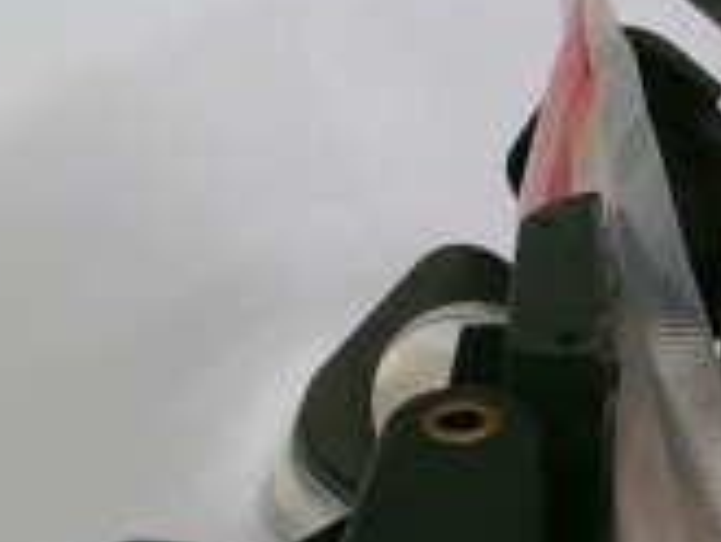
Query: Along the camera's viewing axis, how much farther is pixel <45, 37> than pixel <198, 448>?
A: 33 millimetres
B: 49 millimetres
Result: B: 49 millimetres
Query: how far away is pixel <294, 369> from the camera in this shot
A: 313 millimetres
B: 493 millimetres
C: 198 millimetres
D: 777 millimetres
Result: A: 313 millimetres
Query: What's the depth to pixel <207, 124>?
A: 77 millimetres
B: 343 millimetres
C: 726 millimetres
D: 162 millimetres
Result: B: 343 millimetres
